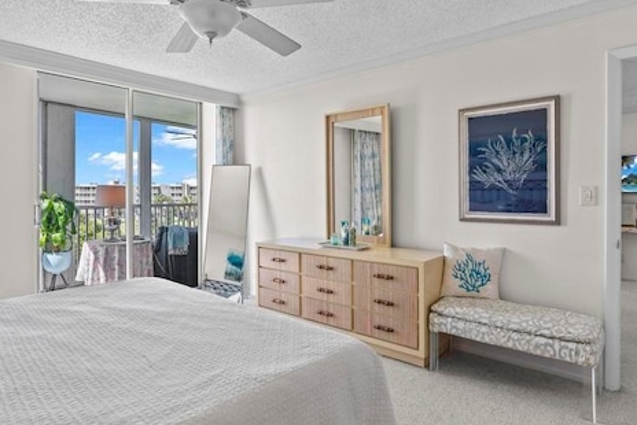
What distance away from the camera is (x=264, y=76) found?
4.11 metres

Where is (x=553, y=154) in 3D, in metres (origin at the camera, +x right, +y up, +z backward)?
(1.60, 0.40, -2.84)

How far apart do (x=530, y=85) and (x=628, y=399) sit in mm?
2087

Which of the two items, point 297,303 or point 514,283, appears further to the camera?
point 297,303

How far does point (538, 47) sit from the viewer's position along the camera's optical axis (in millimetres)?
2877

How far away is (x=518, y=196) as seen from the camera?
301cm

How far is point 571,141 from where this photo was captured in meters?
2.79

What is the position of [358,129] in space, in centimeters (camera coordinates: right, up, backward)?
(37, 78, -387)

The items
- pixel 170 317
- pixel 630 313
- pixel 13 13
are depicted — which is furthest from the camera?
pixel 630 313

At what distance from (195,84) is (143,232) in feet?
5.61

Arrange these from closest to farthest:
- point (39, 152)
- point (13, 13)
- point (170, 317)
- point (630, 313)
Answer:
1. point (170, 317)
2. point (13, 13)
3. point (39, 152)
4. point (630, 313)

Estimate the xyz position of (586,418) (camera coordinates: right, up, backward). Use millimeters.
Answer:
(1486, -1144, -2384)

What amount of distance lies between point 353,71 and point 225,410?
3.31 meters

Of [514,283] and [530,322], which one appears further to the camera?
[514,283]

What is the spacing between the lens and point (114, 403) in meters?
1.19

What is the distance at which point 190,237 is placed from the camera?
4.92m

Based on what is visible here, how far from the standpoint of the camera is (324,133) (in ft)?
13.5

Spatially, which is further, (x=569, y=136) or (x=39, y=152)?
(x=39, y=152)

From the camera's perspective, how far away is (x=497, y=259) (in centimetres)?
304

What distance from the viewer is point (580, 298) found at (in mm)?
2792

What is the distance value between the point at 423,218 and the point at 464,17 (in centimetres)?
156

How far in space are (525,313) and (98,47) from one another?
3684 mm

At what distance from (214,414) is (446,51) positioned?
3.09 meters
